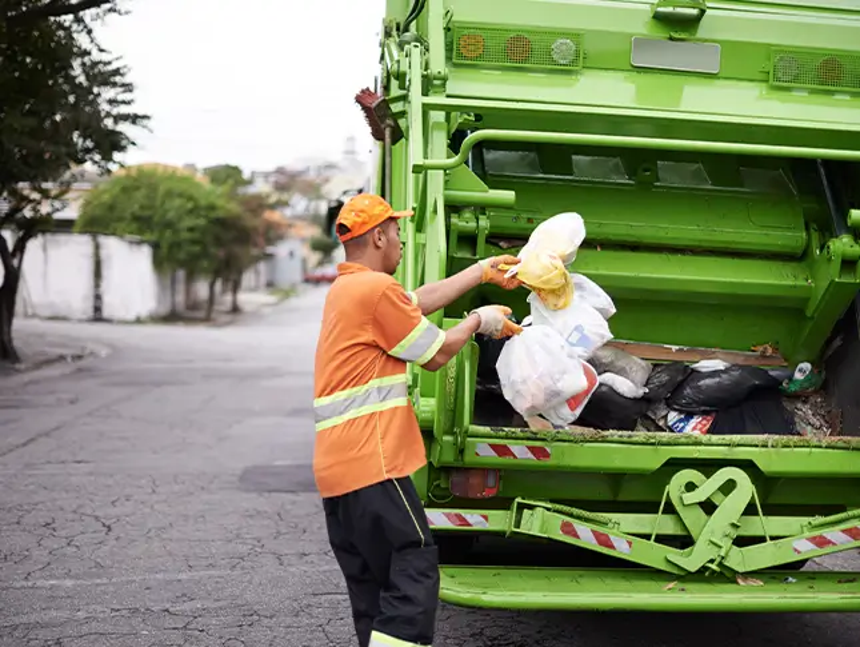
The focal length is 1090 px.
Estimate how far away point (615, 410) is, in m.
4.348
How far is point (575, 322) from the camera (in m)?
3.955
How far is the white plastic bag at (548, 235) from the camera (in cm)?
396.1
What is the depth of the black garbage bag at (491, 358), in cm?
438.7
